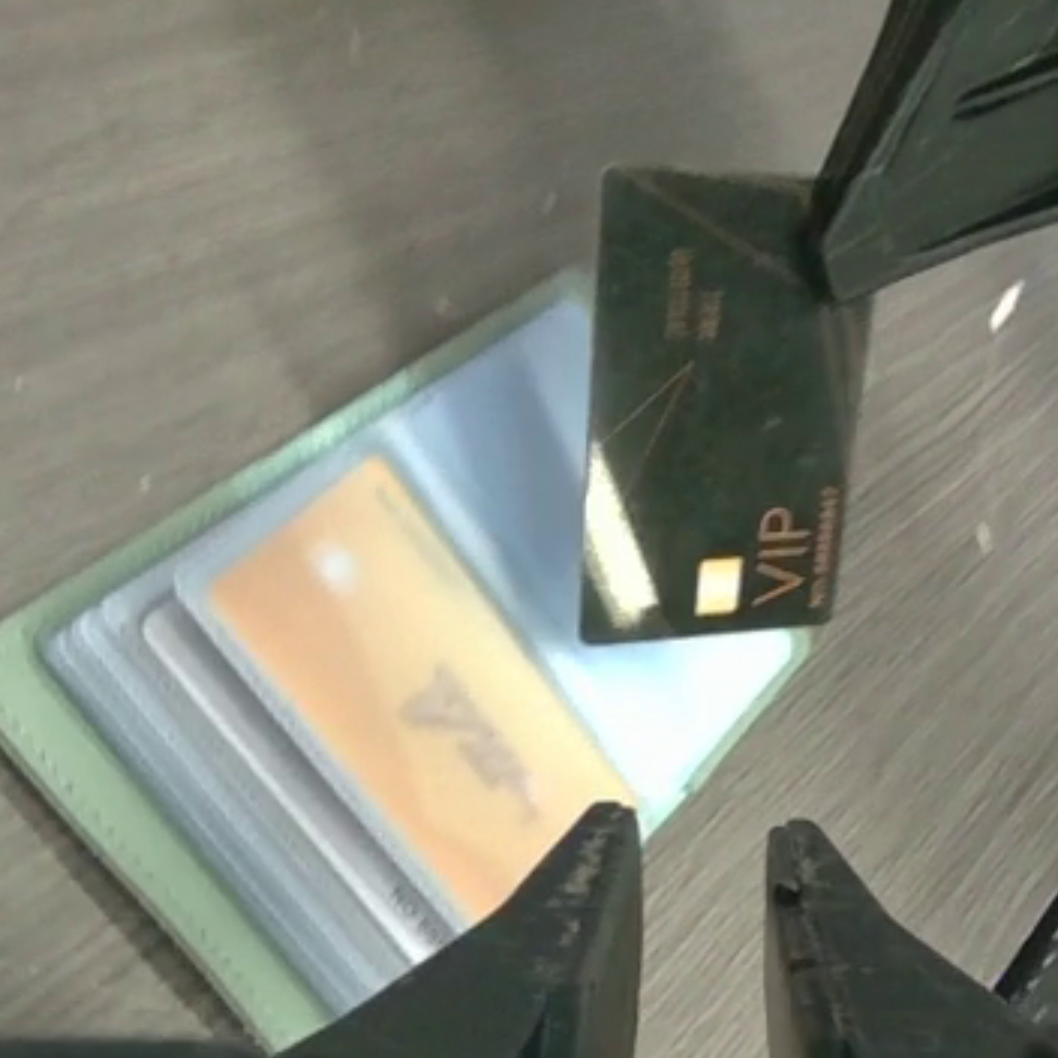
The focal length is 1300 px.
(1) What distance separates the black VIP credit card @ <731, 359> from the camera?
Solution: Depth: 22.8 cm.
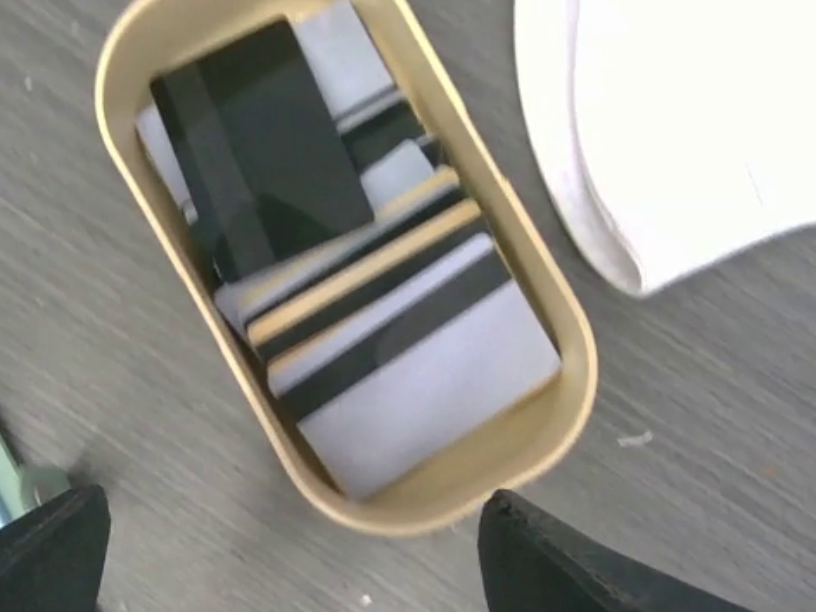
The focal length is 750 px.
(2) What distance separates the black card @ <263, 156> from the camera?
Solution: Depth: 24.9 cm.
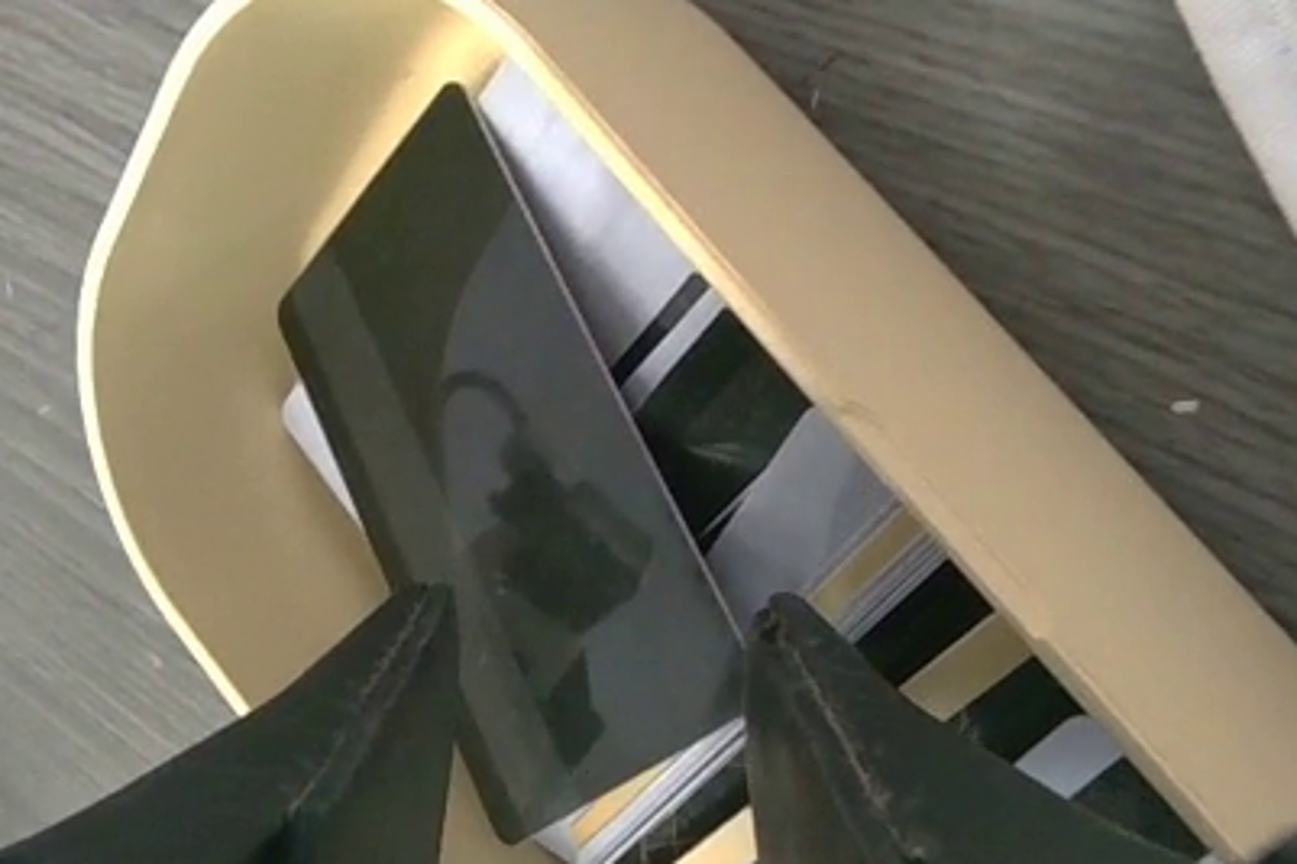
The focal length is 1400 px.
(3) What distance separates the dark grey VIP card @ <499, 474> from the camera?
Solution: Depth: 17.2 cm.
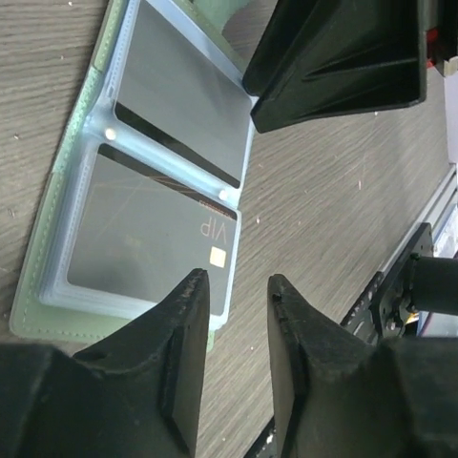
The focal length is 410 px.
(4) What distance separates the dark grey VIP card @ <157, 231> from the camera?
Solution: Depth: 17.2 cm.
